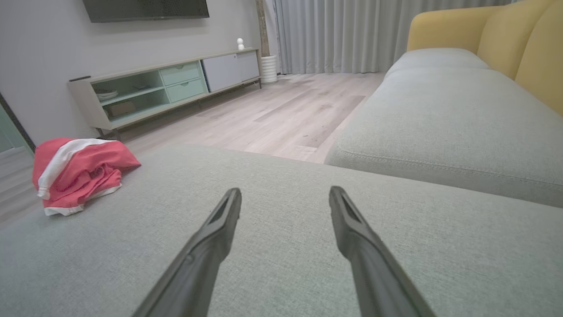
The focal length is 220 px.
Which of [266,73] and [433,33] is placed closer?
[433,33]

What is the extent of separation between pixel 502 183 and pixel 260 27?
11.097ft

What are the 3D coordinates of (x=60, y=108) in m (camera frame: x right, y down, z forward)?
(-1.725, -0.390, 1.673)

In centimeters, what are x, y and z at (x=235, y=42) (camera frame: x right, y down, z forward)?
(-60.0, -151.3, 298.5)

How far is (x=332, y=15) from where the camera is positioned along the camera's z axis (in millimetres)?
3238

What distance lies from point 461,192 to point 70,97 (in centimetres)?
245.2

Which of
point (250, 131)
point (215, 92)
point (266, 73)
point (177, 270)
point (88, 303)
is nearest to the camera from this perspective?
point (177, 270)

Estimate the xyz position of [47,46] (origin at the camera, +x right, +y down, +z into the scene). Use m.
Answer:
(-1.712, -0.823, 1.566)

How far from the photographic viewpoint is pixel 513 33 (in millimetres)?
1127

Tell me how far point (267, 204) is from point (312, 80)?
123.54 inches

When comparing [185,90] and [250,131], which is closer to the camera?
[250,131]

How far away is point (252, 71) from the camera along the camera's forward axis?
288.8 centimetres

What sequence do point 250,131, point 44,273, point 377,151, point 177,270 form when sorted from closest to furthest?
point 177,270
point 44,273
point 377,151
point 250,131

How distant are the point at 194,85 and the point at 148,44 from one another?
560mm

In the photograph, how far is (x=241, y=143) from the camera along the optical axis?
1494 millimetres

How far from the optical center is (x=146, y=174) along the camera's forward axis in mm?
438

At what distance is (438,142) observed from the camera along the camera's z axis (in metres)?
0.46

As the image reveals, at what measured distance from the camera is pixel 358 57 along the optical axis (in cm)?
326.8

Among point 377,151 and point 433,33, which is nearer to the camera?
point 377,151

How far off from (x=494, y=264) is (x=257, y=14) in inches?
141.86

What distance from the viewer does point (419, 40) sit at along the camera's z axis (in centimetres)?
220.3

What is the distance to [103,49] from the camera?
1856 mm

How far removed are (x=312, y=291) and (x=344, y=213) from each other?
134 mm
